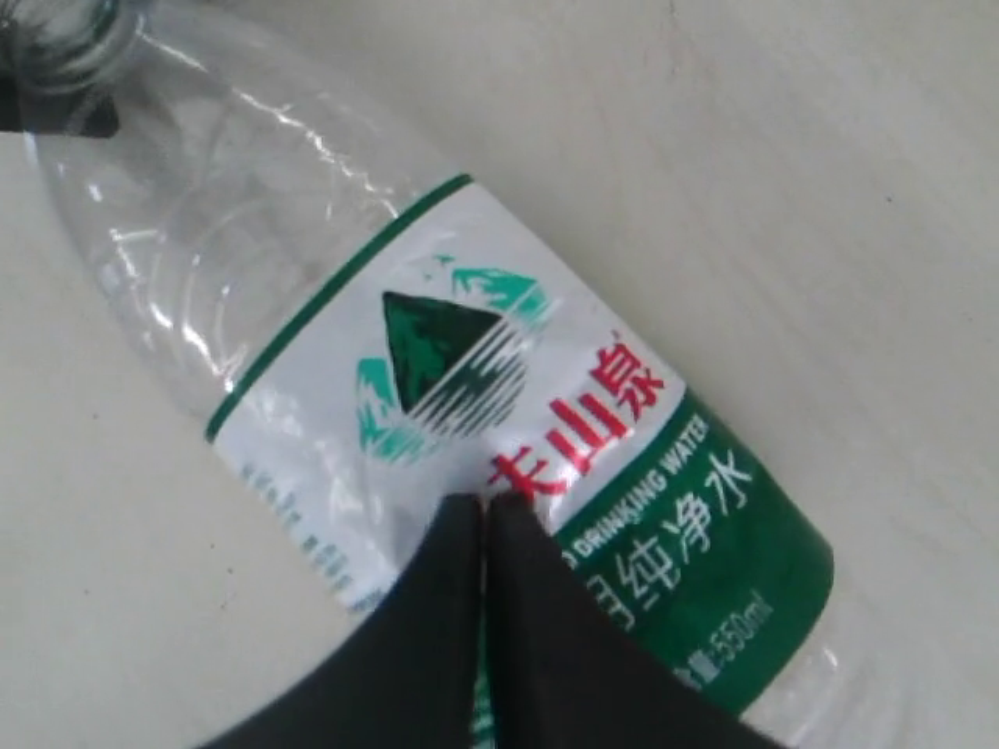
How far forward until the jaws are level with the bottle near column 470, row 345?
Roughly 1.7 centimeters.

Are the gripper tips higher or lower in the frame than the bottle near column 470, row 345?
Lower.

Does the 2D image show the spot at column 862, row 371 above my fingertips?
Yes.

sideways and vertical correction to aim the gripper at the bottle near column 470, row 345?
Left: 0.4 centimeters / up: 2.7 centimeters.

